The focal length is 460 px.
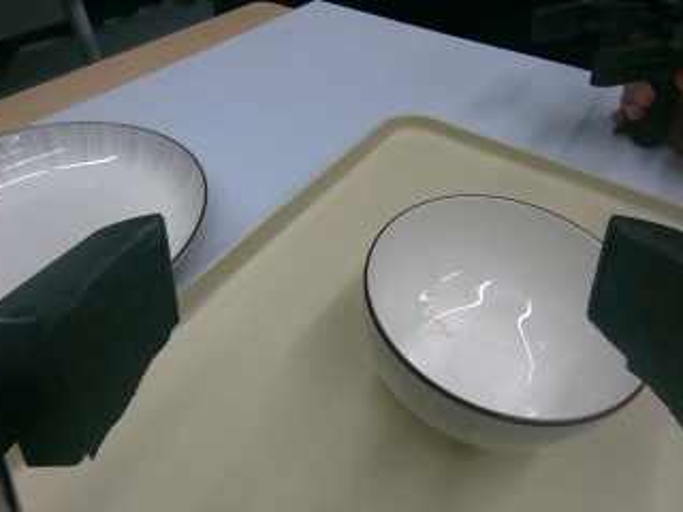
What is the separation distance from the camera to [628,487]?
193mm

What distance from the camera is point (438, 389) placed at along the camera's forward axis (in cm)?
15.5

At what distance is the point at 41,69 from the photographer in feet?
6.067

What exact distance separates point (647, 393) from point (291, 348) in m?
0.178

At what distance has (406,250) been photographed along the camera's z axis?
21.2 cm

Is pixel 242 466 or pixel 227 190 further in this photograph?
pixel 227 190

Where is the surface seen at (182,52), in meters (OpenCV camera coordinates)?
(-0.178, -0.228, 0.521)

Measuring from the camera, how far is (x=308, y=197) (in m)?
0.310

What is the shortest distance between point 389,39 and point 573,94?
0.690ft

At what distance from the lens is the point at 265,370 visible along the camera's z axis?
0.227 meters

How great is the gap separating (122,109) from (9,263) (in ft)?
0.600

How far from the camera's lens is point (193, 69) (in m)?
0.456

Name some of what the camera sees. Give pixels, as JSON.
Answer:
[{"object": "bowl", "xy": [496, 316]}]

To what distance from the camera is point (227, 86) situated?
435 mm

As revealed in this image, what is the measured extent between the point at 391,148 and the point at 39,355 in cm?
33.5

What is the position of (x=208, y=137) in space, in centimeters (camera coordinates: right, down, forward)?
(-10.6, -9.5, 37.2)

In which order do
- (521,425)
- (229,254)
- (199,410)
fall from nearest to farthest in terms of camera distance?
(521,425)
(199,410)
(229,254)

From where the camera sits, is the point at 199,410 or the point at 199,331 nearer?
the point at 199,410
